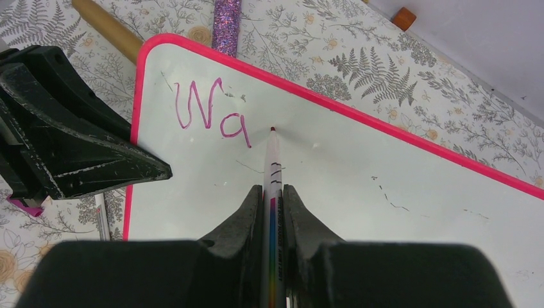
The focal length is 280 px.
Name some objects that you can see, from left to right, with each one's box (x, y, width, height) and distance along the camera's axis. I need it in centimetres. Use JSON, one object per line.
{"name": "brown cardboard tube", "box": [72, 0, 71, 64], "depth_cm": 39.1}
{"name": "whiteboard with pink border", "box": [124, 35, 420, 272], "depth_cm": 20.0}
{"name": "purple glitter case", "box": [212, 0, 29, 57], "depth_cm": 41.8}
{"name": "brown wooden block", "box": [392, 7, 24, 24], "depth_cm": 48.0}

